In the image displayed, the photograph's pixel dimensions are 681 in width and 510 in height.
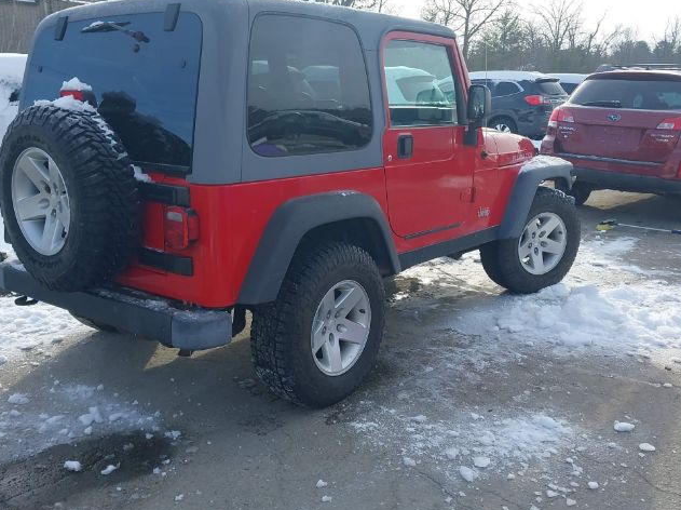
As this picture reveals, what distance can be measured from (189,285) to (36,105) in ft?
3.62

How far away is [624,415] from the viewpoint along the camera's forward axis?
3.67 meters

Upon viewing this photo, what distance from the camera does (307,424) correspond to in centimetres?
352

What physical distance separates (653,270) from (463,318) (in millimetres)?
2433

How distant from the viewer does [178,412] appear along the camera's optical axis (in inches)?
143

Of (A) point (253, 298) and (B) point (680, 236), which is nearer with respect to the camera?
(A) point (253, 298)

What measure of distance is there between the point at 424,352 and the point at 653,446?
4.86 feet

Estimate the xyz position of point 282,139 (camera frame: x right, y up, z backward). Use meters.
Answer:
(-0.28, 0.56, -3.24)

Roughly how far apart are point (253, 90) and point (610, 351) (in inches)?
116

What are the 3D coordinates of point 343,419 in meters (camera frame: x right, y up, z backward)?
(0.02, -0.87, -3.56)

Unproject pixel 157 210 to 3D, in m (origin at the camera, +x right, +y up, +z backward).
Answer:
(-0.87, 0.21, -3.16)

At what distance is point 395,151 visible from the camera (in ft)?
12.8

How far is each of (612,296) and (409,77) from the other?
261cm

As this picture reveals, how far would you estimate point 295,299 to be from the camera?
3.31m

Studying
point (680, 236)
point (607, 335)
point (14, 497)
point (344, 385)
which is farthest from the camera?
point (680, 236)

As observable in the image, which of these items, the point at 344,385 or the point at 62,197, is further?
the point at 344,385

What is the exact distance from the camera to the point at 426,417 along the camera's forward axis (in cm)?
358

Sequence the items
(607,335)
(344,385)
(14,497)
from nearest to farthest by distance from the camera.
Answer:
(14,497), (344,385), (607,335)

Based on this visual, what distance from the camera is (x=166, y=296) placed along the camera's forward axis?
10.7ft

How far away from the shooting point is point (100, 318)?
3.30m

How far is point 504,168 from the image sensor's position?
5030 millimetres

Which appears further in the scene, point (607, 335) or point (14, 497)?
point (607, 335)

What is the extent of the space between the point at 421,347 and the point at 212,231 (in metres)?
2.03
